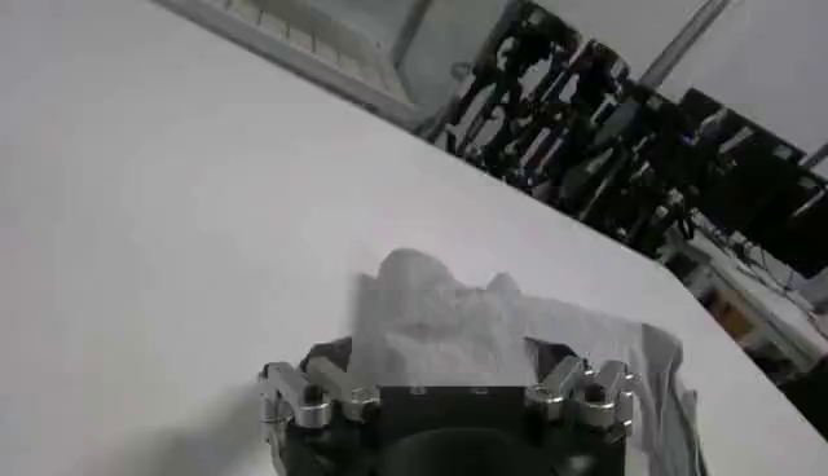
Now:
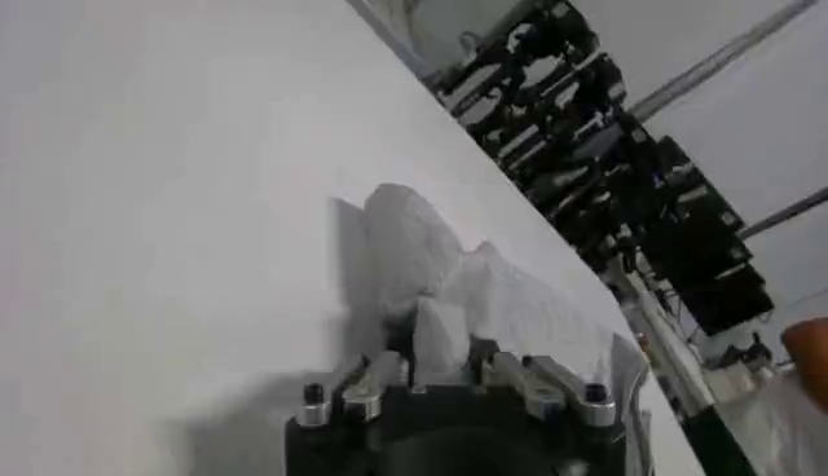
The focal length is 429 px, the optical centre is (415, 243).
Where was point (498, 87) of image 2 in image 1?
[499, 105]
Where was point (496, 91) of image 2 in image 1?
[497, 110]
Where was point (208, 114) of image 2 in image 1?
[245, 253]
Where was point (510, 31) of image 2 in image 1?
[497, 49]
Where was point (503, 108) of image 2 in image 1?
[509, 123]
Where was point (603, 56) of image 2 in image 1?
[592, 43]
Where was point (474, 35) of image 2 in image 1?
[464, 64]
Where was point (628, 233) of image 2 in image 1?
[679, 198]
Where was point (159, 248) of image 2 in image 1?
[233, 372]
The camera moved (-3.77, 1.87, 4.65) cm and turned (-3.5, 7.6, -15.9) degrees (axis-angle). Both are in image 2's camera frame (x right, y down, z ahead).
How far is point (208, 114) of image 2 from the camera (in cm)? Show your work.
In image 1: (245, 253)
Lens distortion: small
With the camera's turn undone = (245, 253) rotated by (3.5, -7.6, 15.9) degrees = (183, 168)
Disparity in y = 168 − 114 = 54 px
Pixels from centre = 168 − 243 = -75 px
Depth = (focal length × move down − pixels from centre × move ahead) / disparity = (429 × 1.87 − (-75) × 4.65) / 54 = (802.23 − (-348.75)) / 54 = 1150.98 / 54 = 21.3 cm
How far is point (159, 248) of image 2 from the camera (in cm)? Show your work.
In image 1: (233, 372)
Lens distortion: small
With the camera's turn undone = (233, 372) rotated by (3.5, -7.6, 15.9) degrees = (138, 287)
Disparity in y = 287 − 248 = 39 px
Pixels from centre = 287 − 243 = 44 px
Depth = (focal length × move down − pixels from centre × move ahead) / disparity = (429 × 1.87 − 44 × 4.65) / 39 = (802.23 − 204.6) / 39 = 597.63 / 39 = 15.3 cm
